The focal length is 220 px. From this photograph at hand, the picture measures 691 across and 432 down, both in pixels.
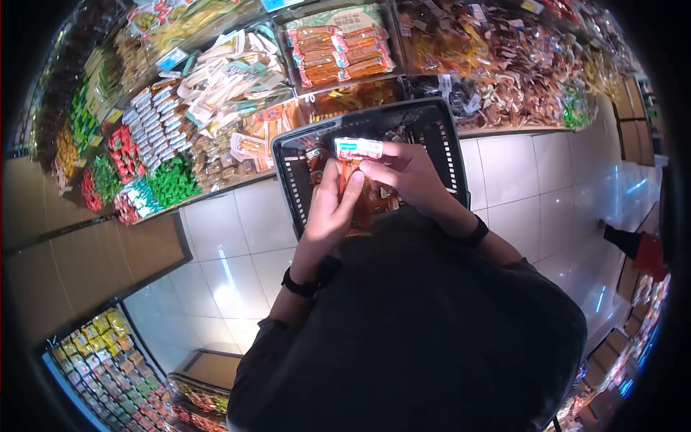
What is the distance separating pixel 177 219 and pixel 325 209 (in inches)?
74.50

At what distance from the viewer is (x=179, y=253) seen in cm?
162.7

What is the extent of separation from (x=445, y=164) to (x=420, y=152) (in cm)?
36.9

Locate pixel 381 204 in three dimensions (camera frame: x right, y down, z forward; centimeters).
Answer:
(13.3, -3.7, 67.9)

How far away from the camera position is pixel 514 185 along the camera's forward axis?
1.332m

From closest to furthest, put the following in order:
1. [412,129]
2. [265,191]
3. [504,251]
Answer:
[504,251], [412,129], [265,191]

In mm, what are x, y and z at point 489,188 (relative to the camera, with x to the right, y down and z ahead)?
(1117, -208, 1362)

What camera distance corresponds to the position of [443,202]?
0.918 ft

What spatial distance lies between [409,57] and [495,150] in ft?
4.371

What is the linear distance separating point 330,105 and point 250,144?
323 millimetres

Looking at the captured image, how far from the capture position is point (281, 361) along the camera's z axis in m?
0.239

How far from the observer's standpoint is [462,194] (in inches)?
20.64

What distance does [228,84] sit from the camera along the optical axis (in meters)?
0.442

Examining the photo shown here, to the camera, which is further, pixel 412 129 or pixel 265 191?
pixel 265 191

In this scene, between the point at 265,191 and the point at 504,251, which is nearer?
the point at 504,251

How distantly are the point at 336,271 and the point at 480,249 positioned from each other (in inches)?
9.79

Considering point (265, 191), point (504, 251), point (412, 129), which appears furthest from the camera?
point (265, 191)

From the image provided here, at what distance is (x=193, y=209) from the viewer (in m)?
1.578

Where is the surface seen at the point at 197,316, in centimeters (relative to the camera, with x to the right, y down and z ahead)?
(-155.4, 109.8, 188.7)

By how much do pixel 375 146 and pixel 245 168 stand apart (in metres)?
0.681

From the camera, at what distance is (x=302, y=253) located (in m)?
0.327

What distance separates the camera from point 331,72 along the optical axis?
21.42 inches
